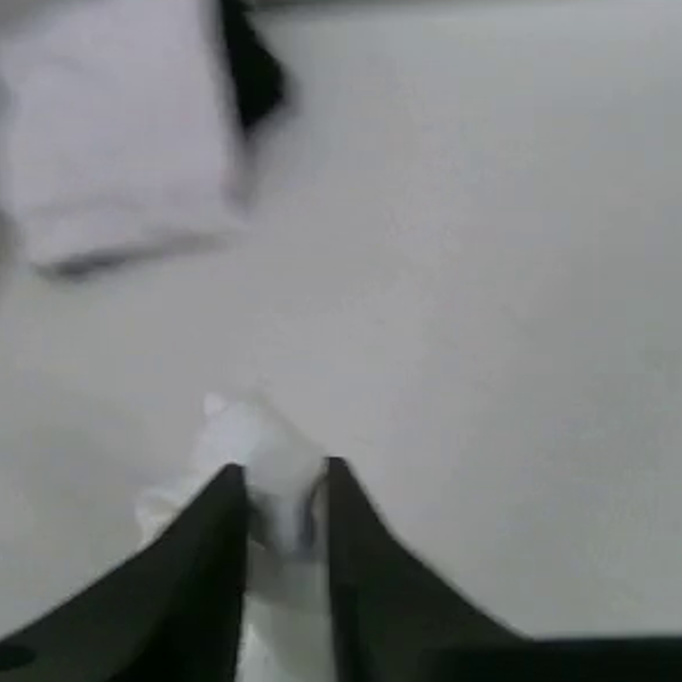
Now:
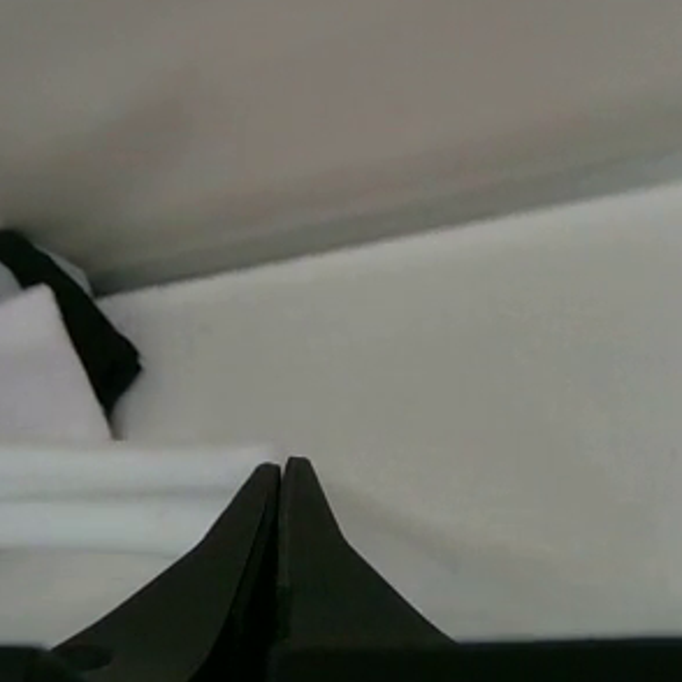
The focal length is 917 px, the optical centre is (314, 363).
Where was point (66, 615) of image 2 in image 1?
[148, 370]
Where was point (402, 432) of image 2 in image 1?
[625, 222]
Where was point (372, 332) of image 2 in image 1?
[611, 88]
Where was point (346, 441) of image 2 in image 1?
[543, 223]
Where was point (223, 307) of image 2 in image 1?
[414, 38]
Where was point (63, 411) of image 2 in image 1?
[193, 128]
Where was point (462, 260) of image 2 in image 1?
out of view
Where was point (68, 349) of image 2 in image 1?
[213, 50]
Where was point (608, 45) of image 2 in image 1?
out of view
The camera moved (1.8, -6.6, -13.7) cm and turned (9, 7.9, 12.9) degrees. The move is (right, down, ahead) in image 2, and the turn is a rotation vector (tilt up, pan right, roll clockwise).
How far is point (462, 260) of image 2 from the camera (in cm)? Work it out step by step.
Match in image 1: out of view, so can't triangulate
Estimated depth ≈ 60.2 cm
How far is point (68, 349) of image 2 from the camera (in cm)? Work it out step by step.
Match in image 1: (213, 50)
Lens distortion: small
Corrected for the turn = (213, 50) rotated by (-9, -7.9, -12.9) degrees = (38, 240)
Disparity in y = 240 - 349 = -109 px
Pixels from centre = 240 - 363 = -123 px
Depth = (focal length × move down - pixels from centre × move ahead) / disparity = (917 × (-6.6) - (-123) × (-13.7)) / (-109) = (-6052.2 - 1685.1) / (-109) = -7737.3 / (-109) = 71.0 cm
